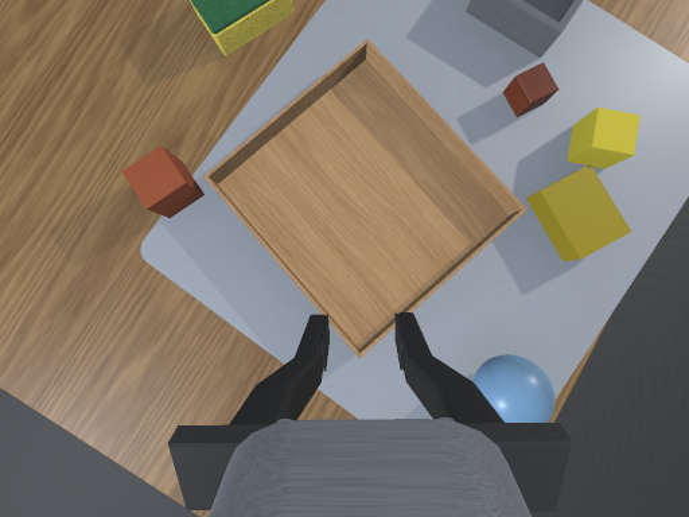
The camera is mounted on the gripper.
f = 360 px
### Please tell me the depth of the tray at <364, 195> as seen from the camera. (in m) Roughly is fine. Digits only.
0.37

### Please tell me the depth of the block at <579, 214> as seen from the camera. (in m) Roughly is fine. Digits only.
0.34

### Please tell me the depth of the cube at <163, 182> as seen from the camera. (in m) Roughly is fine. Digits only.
0.33

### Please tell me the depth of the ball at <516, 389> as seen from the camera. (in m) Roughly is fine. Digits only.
0.29

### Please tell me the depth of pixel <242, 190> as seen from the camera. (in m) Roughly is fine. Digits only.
0.37

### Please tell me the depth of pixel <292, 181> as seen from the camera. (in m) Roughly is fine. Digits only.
0.37

